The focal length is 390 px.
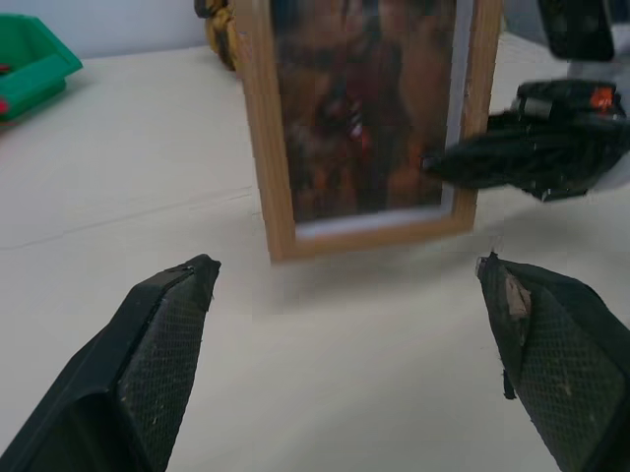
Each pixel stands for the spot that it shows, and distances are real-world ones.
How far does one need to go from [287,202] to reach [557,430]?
0.479ft

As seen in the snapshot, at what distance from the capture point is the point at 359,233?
0.210 meters

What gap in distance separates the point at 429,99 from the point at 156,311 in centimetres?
16.8

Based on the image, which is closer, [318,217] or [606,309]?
[606,309]

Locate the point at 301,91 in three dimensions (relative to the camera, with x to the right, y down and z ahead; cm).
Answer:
(-0.6, -6.6, 17.5)

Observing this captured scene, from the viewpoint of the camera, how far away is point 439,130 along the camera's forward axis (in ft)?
0.648

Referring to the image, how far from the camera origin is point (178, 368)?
78 millimetres

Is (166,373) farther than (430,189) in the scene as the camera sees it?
No

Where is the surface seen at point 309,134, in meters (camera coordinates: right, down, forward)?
(-0.003, -0.049, 0.185)

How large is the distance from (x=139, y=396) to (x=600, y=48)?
24.8 centimetres

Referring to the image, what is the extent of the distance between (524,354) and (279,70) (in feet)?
0.471

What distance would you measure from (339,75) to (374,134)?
0.111 feet

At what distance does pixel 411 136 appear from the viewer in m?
0.197

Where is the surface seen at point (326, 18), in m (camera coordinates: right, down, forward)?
(0.005, -0.093, 0.164)

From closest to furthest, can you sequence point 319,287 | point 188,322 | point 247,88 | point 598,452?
point 598,452
point 188,322
point 247,88
point 319,287

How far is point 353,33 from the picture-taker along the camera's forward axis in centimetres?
16.9

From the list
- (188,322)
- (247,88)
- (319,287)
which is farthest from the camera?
(319,287)

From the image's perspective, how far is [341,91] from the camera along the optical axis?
0.180 m

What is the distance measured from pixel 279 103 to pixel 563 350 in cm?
14.5

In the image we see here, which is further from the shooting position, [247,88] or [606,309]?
[247,88]

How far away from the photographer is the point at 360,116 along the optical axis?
0.187m

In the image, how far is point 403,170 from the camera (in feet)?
0.670

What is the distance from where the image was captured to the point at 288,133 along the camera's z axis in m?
0.182
